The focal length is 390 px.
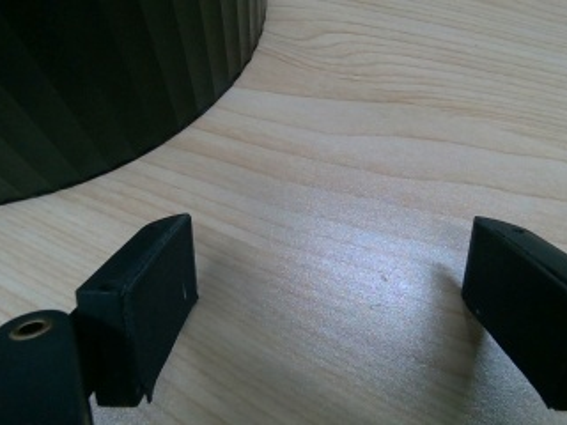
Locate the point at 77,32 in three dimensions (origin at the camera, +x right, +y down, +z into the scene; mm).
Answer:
(-45, -39, 85)

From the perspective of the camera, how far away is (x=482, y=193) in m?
0.117

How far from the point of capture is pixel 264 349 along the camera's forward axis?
96mm

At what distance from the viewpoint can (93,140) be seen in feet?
0.360

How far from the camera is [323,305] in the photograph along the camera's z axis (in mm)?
102

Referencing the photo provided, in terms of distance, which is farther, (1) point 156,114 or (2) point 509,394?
(1) point 156,114

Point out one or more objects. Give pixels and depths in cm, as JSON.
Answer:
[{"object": "wooden table", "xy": [454, 133], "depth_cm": 12.9}]

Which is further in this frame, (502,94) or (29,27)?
(502,94)

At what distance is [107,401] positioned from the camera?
6.5 centimetres

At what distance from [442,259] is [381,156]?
0.126 feet

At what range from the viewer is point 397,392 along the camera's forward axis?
0.091 meters

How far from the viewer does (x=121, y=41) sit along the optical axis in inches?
3.69

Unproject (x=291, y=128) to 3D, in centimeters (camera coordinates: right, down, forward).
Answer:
(0.3, -2.9, 13.2)

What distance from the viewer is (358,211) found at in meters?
0.115

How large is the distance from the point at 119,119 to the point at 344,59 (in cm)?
8.7

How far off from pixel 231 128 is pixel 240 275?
0.053 meters

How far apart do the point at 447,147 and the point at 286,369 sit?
87mm
